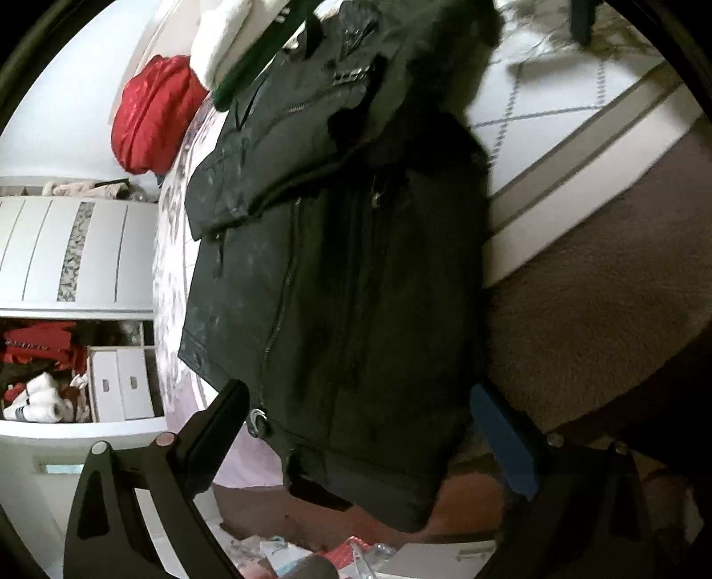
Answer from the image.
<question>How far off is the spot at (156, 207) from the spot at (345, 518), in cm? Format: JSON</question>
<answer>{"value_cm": 264.4}</answer>
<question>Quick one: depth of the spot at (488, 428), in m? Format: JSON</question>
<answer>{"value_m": 0.087}</answer>
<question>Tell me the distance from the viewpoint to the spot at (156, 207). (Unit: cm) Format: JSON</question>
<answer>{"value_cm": 184.4}</answer>
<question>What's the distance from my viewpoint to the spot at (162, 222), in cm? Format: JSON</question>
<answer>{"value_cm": 96.2}</answer>
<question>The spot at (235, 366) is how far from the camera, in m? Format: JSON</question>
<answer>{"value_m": 0.295}</answer>
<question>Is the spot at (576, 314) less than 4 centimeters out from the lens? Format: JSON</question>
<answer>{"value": false}</answer>
